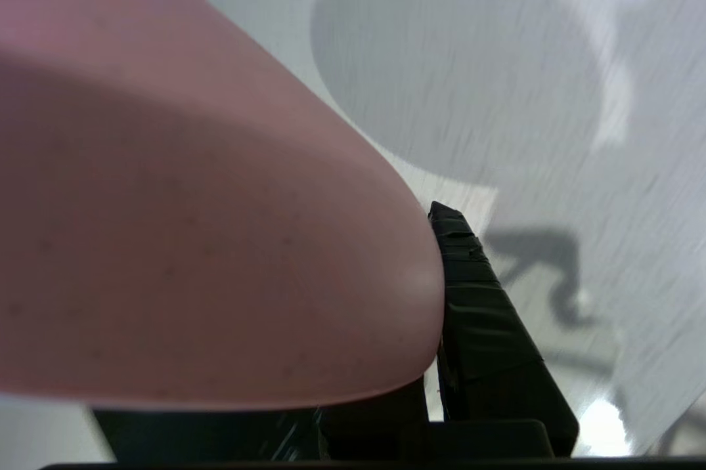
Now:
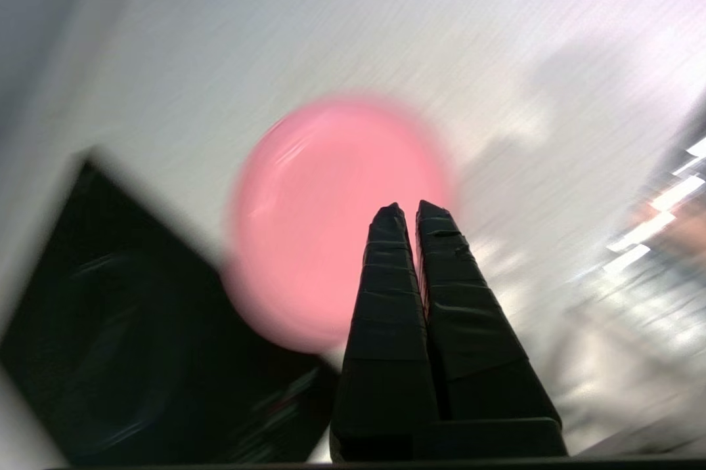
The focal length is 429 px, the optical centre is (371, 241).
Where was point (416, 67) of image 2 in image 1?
out of view
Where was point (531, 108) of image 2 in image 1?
out of view
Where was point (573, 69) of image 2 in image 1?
out of view
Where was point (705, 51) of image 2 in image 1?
out of view
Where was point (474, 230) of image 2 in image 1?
[625, 168]
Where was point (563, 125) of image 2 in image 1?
out of view
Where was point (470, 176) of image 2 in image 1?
[624, 78]
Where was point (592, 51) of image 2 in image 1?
out of view
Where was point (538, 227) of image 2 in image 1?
out of view
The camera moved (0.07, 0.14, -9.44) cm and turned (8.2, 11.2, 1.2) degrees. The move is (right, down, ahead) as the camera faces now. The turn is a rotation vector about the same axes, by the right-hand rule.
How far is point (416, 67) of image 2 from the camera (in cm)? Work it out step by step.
Same point in image 1: out of view, so can't triangulate
Depth ~ 33.8 cm
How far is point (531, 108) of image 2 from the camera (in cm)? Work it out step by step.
Same point in image 1: out of view, so can't triangulate
Depth ~ 30.4 cm
